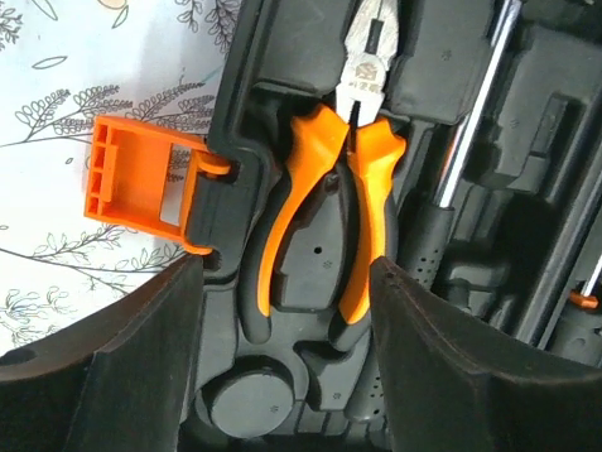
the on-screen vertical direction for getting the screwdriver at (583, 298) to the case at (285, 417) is down
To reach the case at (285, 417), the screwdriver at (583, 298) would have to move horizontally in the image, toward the left.
